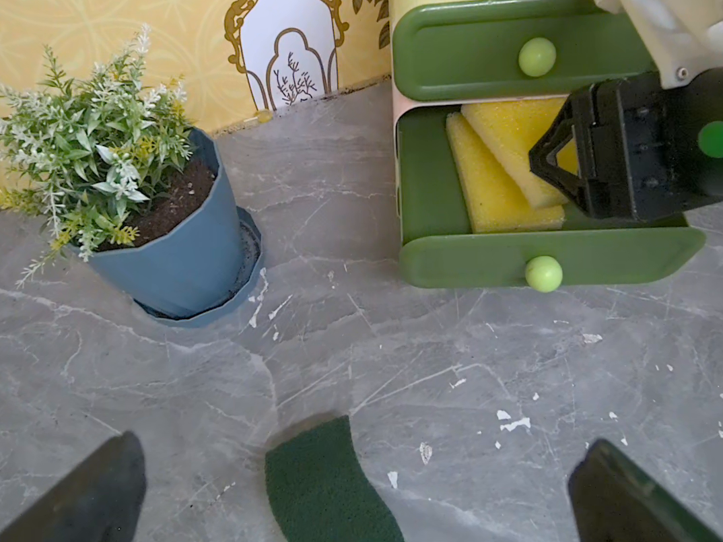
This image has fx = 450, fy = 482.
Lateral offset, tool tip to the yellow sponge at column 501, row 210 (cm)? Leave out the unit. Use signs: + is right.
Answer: 10.6
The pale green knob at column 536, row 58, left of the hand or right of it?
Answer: right
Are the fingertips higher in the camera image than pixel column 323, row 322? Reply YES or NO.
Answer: NO
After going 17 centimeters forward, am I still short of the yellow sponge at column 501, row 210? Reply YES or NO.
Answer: YES
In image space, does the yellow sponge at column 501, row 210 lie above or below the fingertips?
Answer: above
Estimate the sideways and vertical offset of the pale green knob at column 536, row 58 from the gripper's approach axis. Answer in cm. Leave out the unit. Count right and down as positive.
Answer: 11.9, -3.8
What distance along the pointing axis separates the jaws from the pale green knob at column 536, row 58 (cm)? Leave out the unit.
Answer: 23.4
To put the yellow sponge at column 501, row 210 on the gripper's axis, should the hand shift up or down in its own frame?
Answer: down
